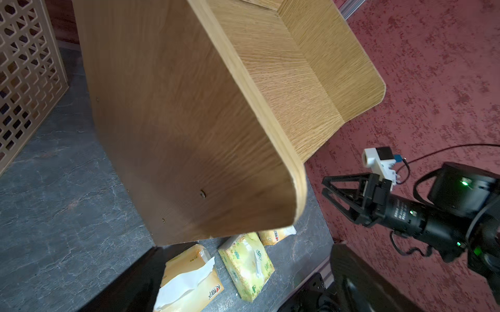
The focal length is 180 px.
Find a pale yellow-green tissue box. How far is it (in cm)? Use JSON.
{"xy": [243, 255], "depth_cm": 40.9}
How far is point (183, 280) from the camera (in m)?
0.312
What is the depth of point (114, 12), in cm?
12.2
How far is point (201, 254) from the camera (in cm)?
37.5
